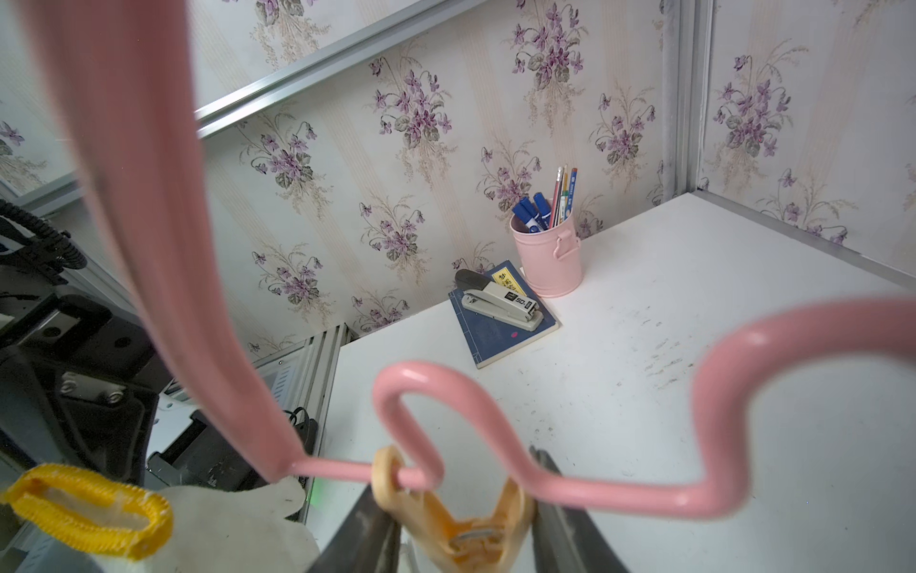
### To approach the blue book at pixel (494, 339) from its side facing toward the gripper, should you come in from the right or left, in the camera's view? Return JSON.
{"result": "left"}

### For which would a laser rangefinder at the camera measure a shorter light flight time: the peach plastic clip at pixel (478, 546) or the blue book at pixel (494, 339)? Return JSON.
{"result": "the peach plastic clip"}

